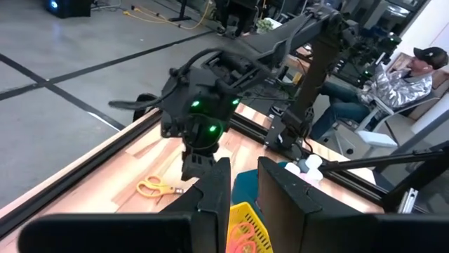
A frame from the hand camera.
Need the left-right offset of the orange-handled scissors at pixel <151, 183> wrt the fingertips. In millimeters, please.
170 millimeters left

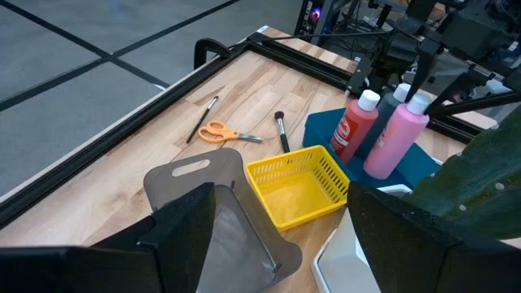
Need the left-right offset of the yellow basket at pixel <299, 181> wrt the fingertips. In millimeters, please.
55 millimeters right

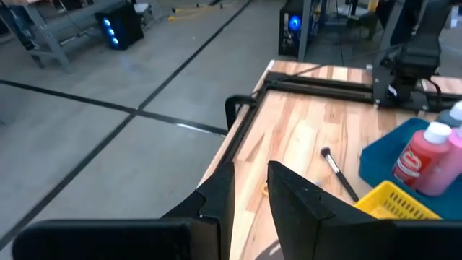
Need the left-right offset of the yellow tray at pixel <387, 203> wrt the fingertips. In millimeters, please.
276 millimeters right

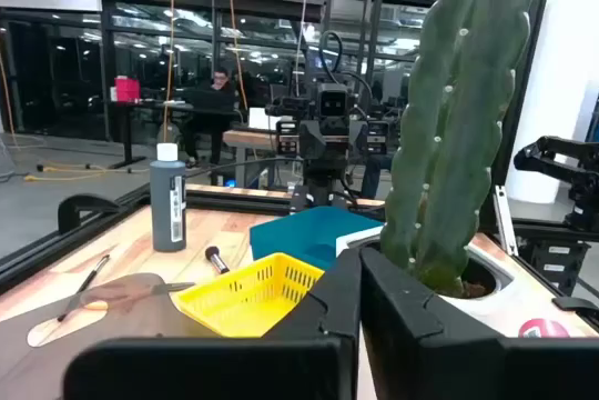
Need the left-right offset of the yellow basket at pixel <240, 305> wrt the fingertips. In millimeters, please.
113 millimeters left

